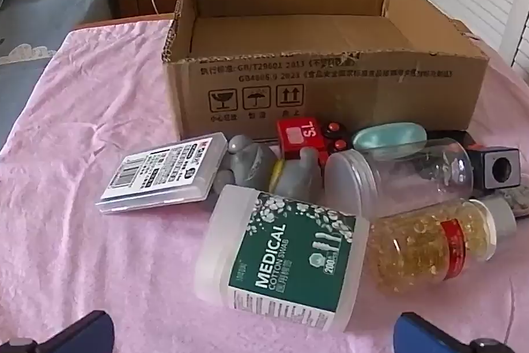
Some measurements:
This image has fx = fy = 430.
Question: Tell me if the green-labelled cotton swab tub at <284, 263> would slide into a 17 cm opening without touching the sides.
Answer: Yes.

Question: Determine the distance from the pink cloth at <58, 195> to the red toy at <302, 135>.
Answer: Around 18.6 cm.

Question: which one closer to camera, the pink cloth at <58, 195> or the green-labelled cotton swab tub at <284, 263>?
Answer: The green-labelled cotton swab tub.

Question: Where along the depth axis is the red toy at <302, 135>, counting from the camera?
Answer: Around 30.0 cm.

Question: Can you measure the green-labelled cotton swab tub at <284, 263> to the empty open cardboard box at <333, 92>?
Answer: Around 15.3 cm.

